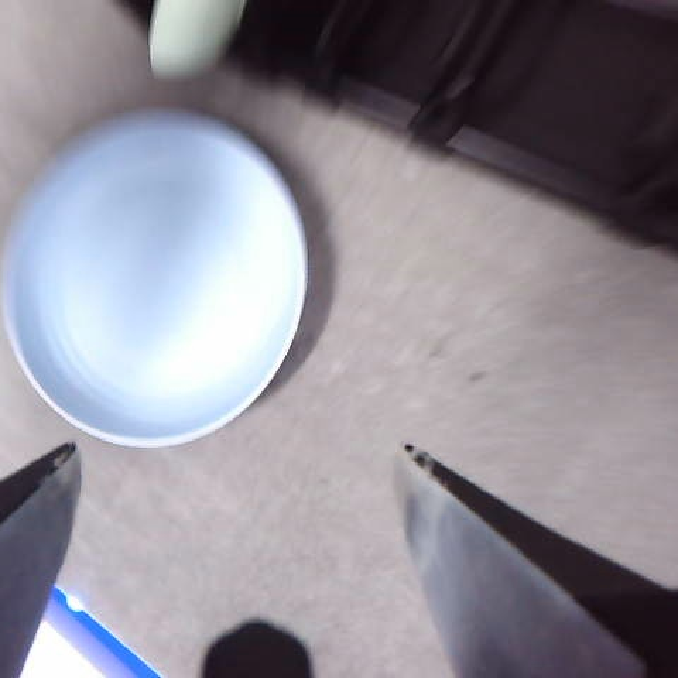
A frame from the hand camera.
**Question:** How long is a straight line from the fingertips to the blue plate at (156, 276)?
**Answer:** Estimated at 11.6in.

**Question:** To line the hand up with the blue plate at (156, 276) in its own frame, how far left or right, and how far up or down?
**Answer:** Move the gripper 2.3in to the left and 1.5in down.

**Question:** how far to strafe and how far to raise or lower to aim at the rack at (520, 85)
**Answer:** Approximately 5.7in to the right and 2.9in up.

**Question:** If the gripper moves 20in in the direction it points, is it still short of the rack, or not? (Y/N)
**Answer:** N

